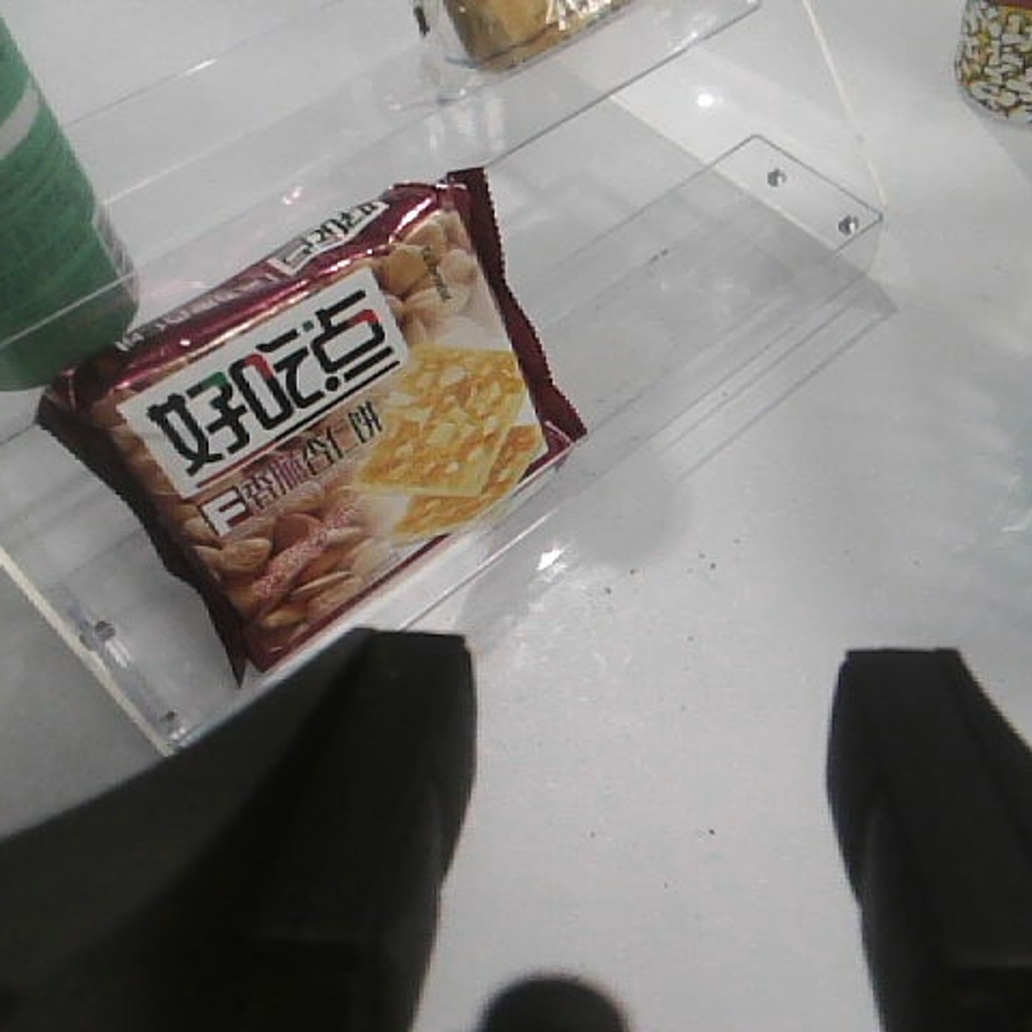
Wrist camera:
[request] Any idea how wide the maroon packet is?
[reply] Roughly 0.136 m.
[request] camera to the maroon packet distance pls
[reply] Roughly 0.326 m from the viewpoint.
